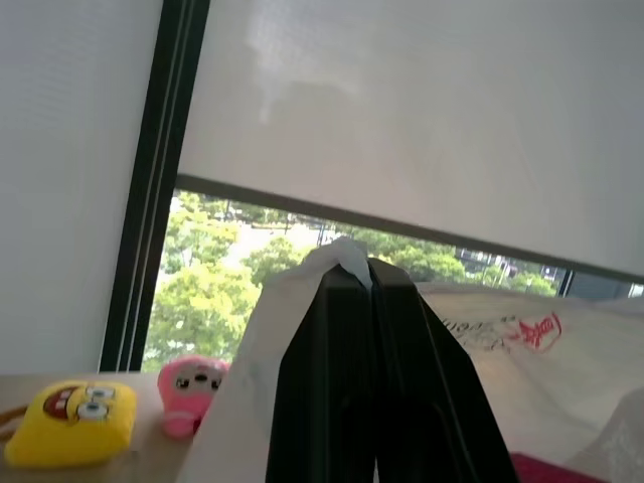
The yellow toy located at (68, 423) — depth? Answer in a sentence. In camera coordinates, the yellow toy located at (68, 423) has a depth of 31.0 centimeters.
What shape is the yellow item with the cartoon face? It is roughly a rectangle with rounded corners.
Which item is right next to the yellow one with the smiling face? the pink toy
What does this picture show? A black gripper is in front of a white bag with red and black print, with small plush-like character items on a ledge by a window with a partly lowered shade and green trees outside.
